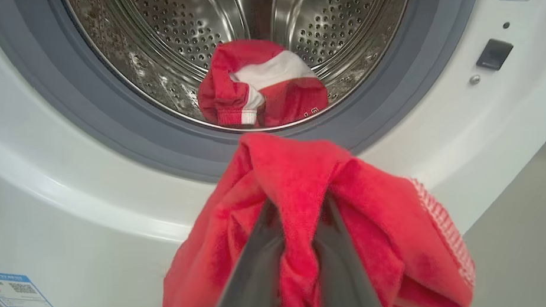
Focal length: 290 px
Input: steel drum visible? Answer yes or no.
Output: yes
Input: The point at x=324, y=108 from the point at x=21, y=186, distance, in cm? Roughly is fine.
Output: 28 centimeters
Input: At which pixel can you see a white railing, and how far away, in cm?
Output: can't see any white railing
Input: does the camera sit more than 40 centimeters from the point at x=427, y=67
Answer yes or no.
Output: no
